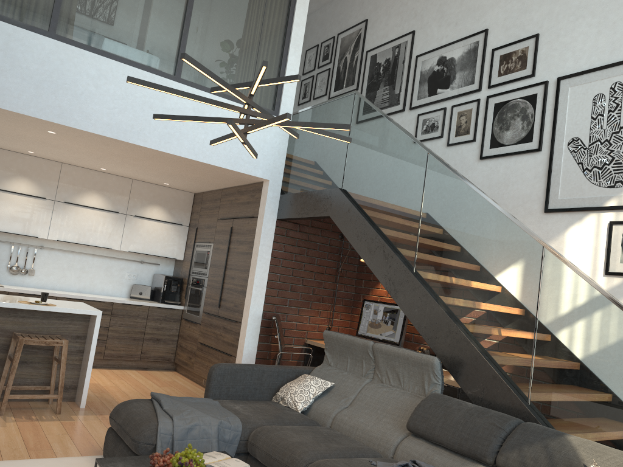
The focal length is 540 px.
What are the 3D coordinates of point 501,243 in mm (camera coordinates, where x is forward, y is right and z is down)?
(3488, 1229, 65)

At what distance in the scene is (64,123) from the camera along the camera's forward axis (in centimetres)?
465

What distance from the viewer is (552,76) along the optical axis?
186 inches

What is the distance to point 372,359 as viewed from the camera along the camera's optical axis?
4.05 meters

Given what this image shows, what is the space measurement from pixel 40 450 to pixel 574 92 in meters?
4.87

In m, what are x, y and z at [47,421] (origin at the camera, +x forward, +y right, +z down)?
(4.22, -2.06, 1.47)

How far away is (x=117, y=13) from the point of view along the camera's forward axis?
4953 millimetres

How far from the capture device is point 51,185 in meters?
6.49

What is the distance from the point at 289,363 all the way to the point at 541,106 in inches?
142

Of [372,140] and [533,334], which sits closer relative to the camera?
[533,334]

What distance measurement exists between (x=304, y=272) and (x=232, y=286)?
83cm

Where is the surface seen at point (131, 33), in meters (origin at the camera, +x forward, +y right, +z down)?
(5.02, -1.68, -1.87)

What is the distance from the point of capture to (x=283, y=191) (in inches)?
232

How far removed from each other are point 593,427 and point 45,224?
236 inches

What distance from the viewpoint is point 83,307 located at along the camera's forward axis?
4939 millimetres

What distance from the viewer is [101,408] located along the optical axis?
4798 millimetres

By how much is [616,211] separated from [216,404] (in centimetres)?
326

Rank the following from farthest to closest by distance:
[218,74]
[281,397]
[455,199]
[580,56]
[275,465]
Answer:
[218,74] → [580,56] → [281,397] → [455,199] → [275,465]

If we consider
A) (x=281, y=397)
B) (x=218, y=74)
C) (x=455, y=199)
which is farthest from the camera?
(x=218, y=74)

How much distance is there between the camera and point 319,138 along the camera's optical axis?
5.50 metres

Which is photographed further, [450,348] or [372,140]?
[372,140]

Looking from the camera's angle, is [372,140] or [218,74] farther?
[218,74]

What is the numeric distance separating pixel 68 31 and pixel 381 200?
122 inches
